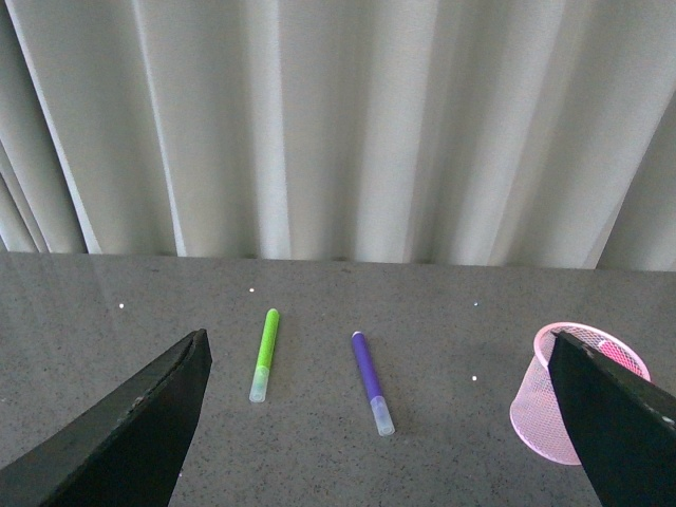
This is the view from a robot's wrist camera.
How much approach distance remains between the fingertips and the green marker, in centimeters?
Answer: 23.6 cm
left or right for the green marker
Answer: left
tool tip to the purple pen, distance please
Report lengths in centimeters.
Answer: 35.2 cm
